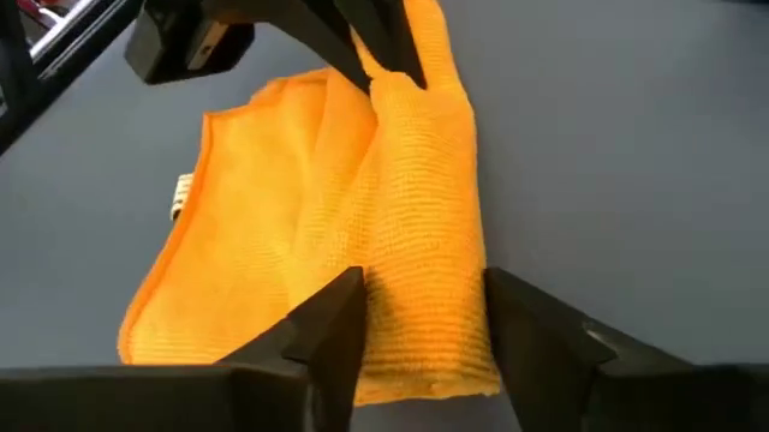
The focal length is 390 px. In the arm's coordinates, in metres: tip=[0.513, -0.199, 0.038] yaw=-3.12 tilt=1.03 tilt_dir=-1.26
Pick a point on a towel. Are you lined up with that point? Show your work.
Towel: at (332, 190)
Where the gripper would land, going straight down: (423, 287)
Offset right in the picture ≈ -0.031 m
Offset up in the picture ≈ 0.043 m
Picture right, in the arm's axes = (cos(yaw), sin(yaw)) = (cos(-3.12), sin(-3.12)) = (-1.000, -0.022)
Picture up, in the arm's axes = (-sin(yaw), cos(yaw)) = (0.022, -1.000)
Move = offset right × picture right + offset up × picture up = -0.031 × (-1.000, -0.022) + 0.043 × (0.022, -1.000) = (0.032, -0.042) m
Target = tip + move = (0.513, -0.199) + (0.032, -0.042) = (0.545, -0.241) m
Length of the move = √(0.032² + (-0.042)²) = 0.053 m
Lined up (within 0.02 m)? 0.053 ≥ 0.02, so no
